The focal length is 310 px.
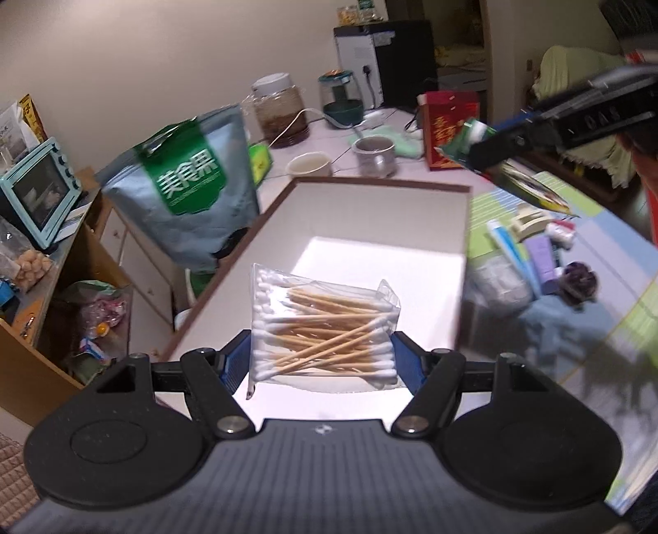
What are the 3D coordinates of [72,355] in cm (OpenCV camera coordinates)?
(-80.9, 30.4, 70.3)

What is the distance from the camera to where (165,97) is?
97.4 centimetres

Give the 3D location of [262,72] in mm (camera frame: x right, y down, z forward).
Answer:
(-256, -781, 1071)

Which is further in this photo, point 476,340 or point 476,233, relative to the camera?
point 476,233

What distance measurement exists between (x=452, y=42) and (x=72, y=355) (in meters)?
4.662

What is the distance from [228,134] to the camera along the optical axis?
34.3 centimetres

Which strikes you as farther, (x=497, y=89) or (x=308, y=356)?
(x=497, y=89)

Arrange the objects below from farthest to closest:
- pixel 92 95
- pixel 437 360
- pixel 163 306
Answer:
pixel 163 306 → pixel 92 95 → pixel 437 360

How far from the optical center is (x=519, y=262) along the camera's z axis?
35.5 cm

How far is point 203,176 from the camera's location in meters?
0.338

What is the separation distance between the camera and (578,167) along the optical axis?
60.25 inches

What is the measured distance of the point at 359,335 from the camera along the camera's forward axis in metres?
0.140

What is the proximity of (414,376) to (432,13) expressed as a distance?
14.108 ft

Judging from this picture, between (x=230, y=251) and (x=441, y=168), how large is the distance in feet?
1.471

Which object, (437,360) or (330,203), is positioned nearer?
(437,360)

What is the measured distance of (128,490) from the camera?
0.034 metres

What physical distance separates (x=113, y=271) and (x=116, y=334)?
0.875 feet

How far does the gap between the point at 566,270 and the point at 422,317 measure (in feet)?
0.695

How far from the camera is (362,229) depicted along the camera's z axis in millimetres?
455

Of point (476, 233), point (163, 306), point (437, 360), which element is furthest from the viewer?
point (163, 306)

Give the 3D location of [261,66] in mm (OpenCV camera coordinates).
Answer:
(-258, -800, 1056)

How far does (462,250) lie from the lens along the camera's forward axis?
15.93 inches

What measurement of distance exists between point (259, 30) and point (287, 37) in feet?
0.409
